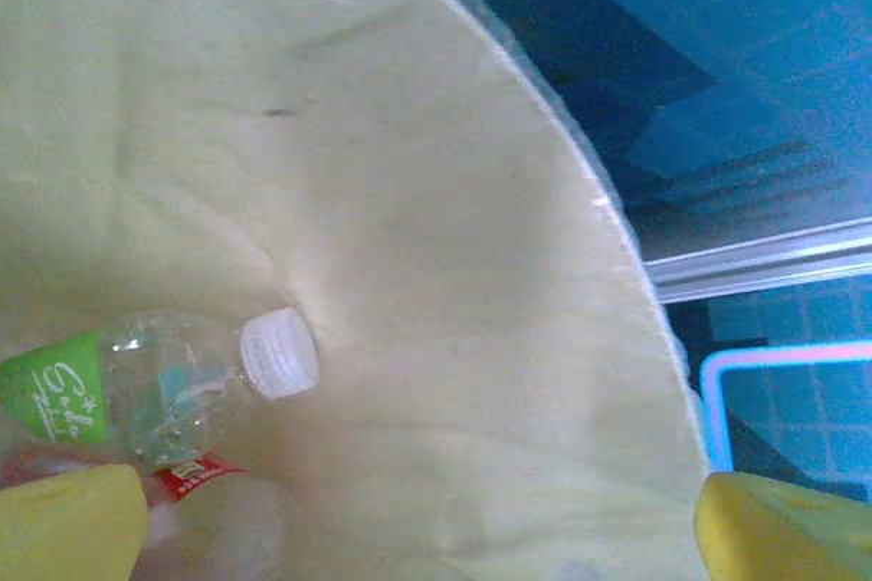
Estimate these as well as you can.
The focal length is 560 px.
How far does the arm still need to advance before the fingertips are even with the bin seen at column 426, row 207?

approx. 82 mm

The bin seen at column 426, row 207 - up or down from the gripper axis in the wrist image?

up

